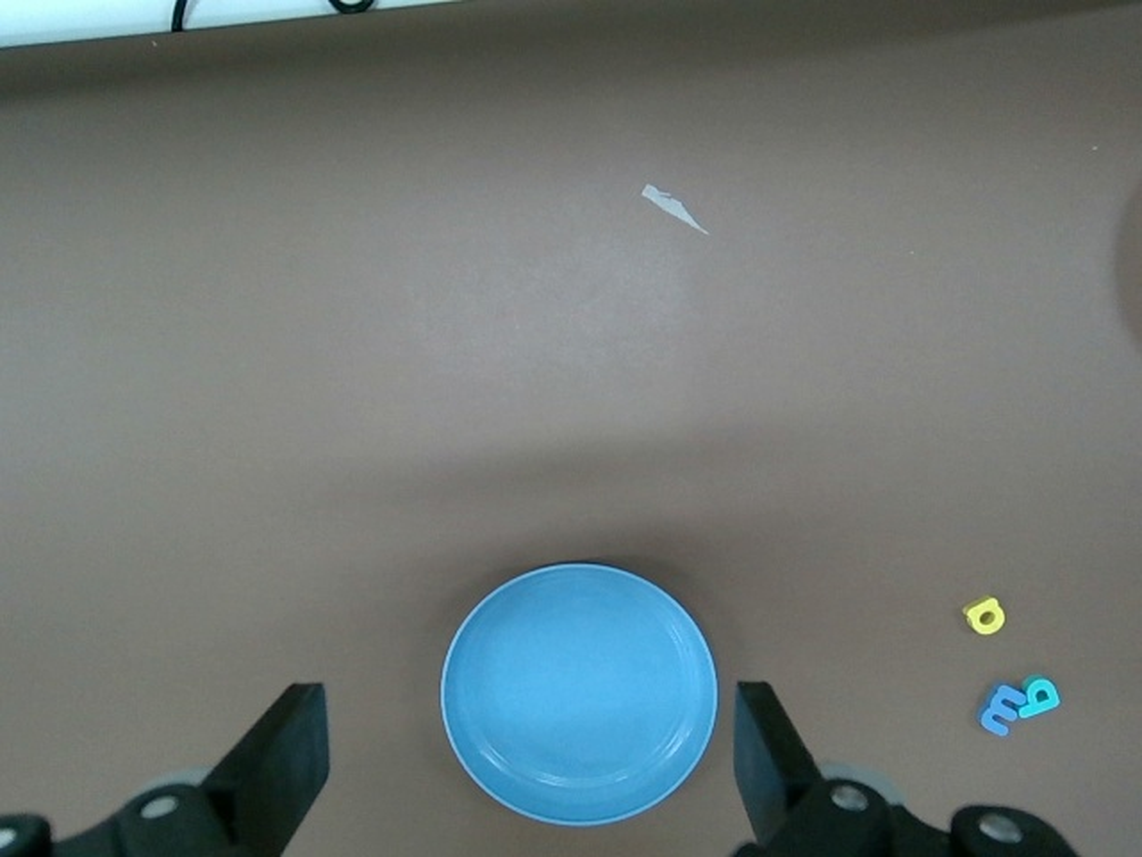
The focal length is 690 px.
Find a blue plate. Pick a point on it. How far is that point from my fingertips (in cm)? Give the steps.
Where the fingertips would meet: at (533, 697), depth ≈ 16.4 cm
Blue plate: at (580, 682), depth ≈ 51.7 cm
Forward = object depth - fingertip depth = 51.7 - 16.4 = 35.3 cm
Right of the fingertips ≈ 1.4 cm
Down from the fingertips ≈ 12.2 cm
Straight-line distance = √(forward² + right² + down²) = √(35.3² + 1.4² + 12.2²) = 37.4 cm
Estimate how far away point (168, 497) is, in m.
0.51
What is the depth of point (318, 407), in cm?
50.3
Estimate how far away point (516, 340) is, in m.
0.50
